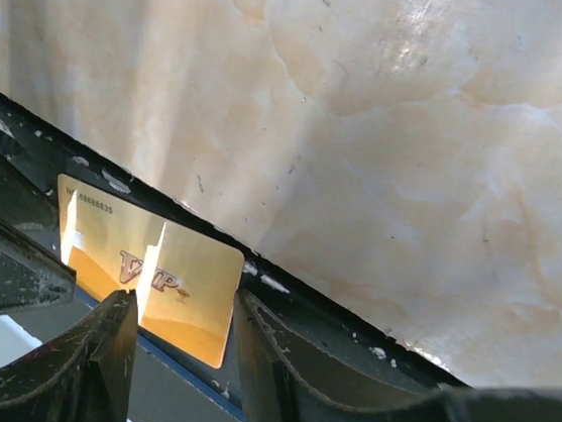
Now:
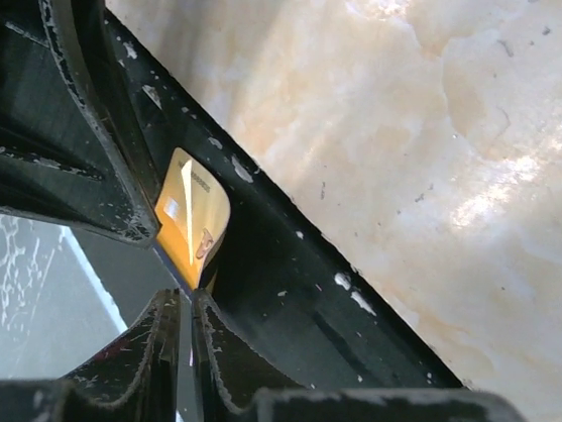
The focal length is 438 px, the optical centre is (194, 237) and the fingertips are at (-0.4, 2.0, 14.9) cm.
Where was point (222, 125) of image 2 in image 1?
[81, 141]
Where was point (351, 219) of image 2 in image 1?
[236, 205]
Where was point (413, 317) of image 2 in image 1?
[323, 285]
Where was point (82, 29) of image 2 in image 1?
out of view
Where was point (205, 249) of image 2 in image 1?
[130, 271]
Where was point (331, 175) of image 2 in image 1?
[202, 166]
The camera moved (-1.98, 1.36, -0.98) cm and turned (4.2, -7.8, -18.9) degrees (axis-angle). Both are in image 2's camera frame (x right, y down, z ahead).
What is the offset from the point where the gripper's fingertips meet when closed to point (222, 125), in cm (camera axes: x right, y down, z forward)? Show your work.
In image 1: (81, 141)
Lens distortion: small
Without the rotation = (81, 141) rotated by (-4.2, 7.8, 18.9) degrees = (173, 155)
Parallax in x = 173 - 222 = -49 px
Pixels from centre = 173 - 194 = -21 px
Depth = (focal length * move right - pixels from centre * move ahead) / parallax = (438 * (-1.98) - (-21) * (-0.98)) / (-49) = (-867.24 - 20.58) / (-49) = -887.82 / (-49) = 18.1 cm
Right of the camera = (x - centre x) * depth / focal length = (222 - 194) * 18.1 / 438 = 1.2 cm
Down from the camera = (y - centre y) * depth / focal length = (125 - 237) * 18.1 / 438 = -4.6 cm
From the fingertips = (right, down, depth) - fingertips = (1.2, -4.6, 18.1) - (-0.4, 2.0, 14.9) = (1.6, -6.6, 3.2) cm
Between the fingers? no
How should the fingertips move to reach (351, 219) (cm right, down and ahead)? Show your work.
In image 1: (236, 205)
Lens distortion: small
Without the rotation = (236, 205) rotated by (-4.2, 7.8, 18.9) degrees = (299, 262)
Parallax in x = 299 - 351 = -52 px
Pixels from centre = 299 - 194 = 105 px
Depth = (focal length * move right - pixels from centre * move ahead) / parallax = (438 * (-1.98) - 105 * (-0.98)) / (-52) = (-867.24 - (-102.9)) / (-52) = -764.34 / (-52) = 14.7 cm
Right of the camera = (x - centre x) * depth / focal length = (351 - 194) * 14.7 / 438 = 5.3 cm
Down from the camera = (y - centre y) * depth / focal length = (219 - 237) * 14.7 / 438 = -0.6 cm
From the fingertips = (right, down, depth) - fingertips = (5.3, -0.6, 14.7) - (-0.4, 2.0, 14.9) = (5.7, -2.6, -0.2) cm
Between the fingers? no
